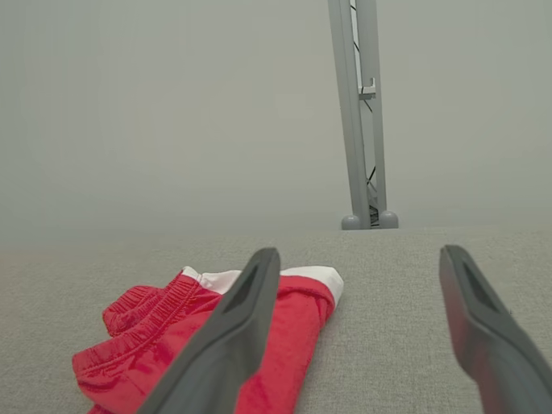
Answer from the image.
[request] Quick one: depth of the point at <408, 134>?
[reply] 28in.
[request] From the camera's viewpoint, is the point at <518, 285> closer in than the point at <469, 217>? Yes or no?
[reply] Yes.
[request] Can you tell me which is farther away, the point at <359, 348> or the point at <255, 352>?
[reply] The point at <359, 348>.
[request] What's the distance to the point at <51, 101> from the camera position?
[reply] 33in.
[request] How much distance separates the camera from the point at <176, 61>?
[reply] 30in.
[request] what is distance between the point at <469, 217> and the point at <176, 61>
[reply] 24in.
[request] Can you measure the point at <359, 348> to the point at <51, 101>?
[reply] 31in.
